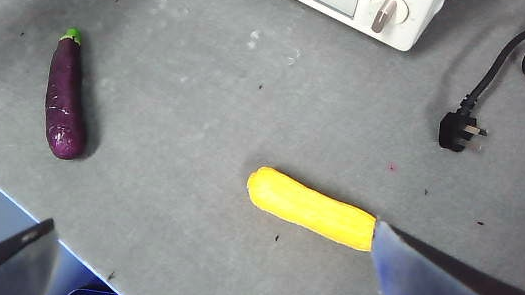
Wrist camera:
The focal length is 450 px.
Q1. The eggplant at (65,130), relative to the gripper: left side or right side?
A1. Left.

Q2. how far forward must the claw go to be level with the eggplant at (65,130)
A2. 31 centimetres.

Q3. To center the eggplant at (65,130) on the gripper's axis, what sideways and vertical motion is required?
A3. Left 15 centimetres, down 8 centimetres.

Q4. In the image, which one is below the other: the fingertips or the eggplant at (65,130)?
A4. The fingertips.

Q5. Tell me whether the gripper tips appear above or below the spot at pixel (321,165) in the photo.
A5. Below.

